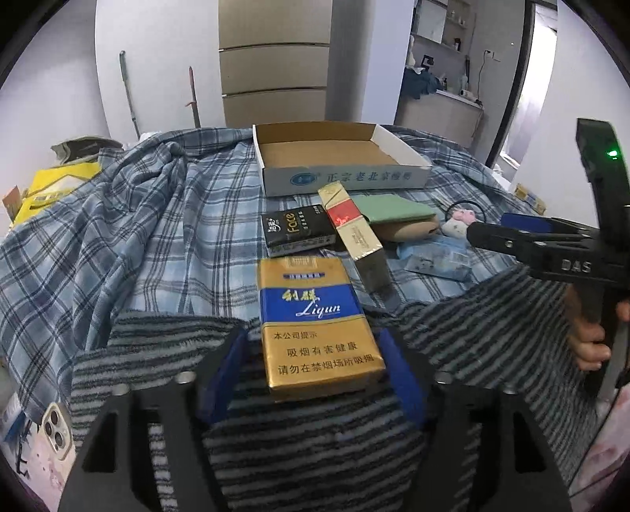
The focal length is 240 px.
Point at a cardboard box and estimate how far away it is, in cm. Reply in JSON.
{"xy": [366, 251], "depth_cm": 16.3}
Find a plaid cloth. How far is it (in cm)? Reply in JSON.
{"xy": [165, 232], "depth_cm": 23.5}
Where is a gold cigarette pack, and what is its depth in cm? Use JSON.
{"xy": [320, 349], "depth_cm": 9.5}
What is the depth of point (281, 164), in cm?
33.9
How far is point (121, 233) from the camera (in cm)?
22.6
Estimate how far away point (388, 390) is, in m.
0.117
